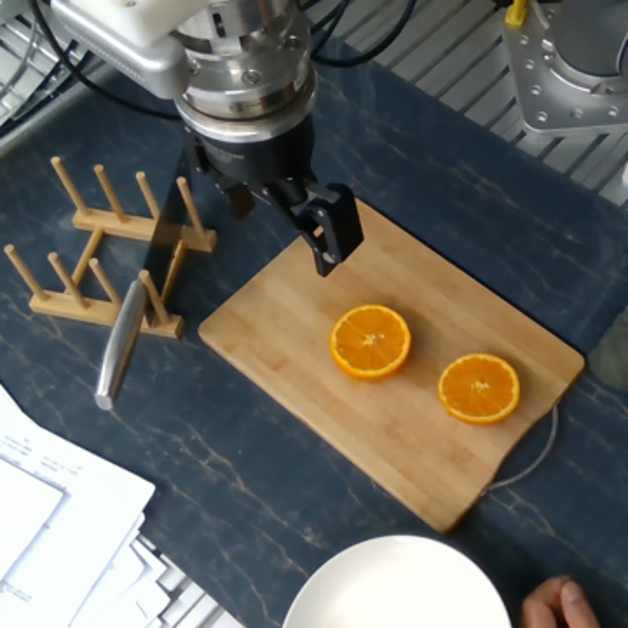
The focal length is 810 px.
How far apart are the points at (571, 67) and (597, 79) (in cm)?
3.6
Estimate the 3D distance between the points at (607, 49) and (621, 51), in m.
0.02
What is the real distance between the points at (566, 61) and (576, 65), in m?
0.02
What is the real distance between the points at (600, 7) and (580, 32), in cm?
4.6
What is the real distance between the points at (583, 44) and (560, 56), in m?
0.05
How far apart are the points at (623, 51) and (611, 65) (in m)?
0.03
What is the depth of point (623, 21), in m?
0.90
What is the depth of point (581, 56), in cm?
97.6
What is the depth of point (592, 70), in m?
0.98
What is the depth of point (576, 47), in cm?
97.1
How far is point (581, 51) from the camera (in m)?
0.97
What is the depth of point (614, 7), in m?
0.90
